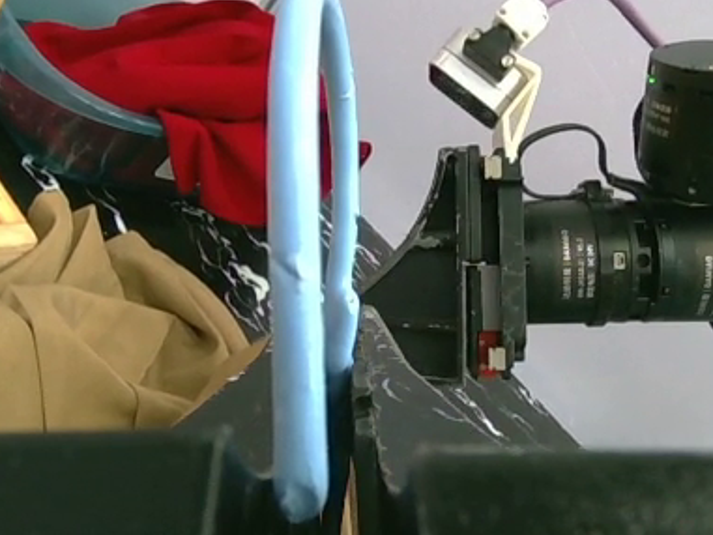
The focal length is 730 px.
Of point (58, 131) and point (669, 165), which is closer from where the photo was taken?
point (669, 165)

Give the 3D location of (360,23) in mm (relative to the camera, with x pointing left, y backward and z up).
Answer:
(-4, -874, 297)

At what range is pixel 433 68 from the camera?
0.32 metres

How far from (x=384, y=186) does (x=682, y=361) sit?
0.38m

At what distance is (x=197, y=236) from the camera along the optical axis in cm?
60.2

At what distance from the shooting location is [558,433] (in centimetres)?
74.5

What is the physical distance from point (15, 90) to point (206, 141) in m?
0.13

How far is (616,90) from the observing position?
0.75m

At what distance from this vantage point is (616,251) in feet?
0.98

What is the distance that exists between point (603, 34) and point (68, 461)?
0.80 metres

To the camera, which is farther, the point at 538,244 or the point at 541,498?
the point at 538,244

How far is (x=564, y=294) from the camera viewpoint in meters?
0.30

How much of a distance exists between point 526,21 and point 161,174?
0.35 metres

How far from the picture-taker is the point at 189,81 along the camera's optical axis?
1.716 feet

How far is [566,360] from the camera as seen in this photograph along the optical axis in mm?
805

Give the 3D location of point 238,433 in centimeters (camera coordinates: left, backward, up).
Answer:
(1.4, -8.4, -1.9)

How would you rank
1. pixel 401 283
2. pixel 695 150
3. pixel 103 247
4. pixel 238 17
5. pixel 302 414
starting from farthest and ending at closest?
pixel 238 17 → pixel 103 247 → pixel 401 283 → pixel 695 150 → pixel 302 414

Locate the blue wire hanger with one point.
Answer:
(309,244)
